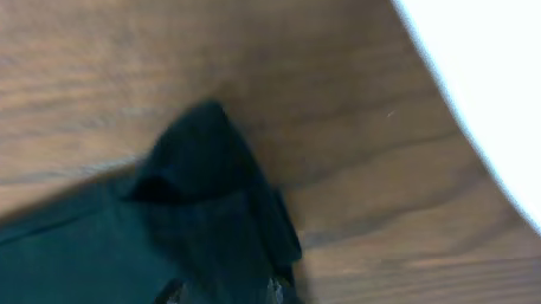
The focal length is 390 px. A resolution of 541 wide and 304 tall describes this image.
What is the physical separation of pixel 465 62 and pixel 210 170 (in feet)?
0.35

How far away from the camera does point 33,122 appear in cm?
14.2

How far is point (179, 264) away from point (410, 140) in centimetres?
10.2

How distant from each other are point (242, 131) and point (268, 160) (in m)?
0.01

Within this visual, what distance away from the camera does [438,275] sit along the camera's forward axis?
6.12 inches

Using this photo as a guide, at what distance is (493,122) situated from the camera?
0.16 meters

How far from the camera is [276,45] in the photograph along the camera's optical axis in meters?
0.15

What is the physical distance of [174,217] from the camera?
147 mm

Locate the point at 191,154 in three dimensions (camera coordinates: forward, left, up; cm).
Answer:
(14.7, 3.1, -0.1)

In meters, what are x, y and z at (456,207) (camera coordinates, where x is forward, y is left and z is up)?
(0.157, -0.071, -0.022)

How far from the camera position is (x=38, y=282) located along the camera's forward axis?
5.55 inches

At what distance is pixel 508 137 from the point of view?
157mm

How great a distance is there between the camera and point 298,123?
152mm

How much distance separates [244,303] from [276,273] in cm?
1.7

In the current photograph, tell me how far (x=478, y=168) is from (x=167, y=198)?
4.78 inches

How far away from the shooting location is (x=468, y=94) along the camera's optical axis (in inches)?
6.17

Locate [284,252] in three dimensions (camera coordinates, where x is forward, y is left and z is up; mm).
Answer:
(149, -5, -39)

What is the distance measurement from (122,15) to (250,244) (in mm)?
102
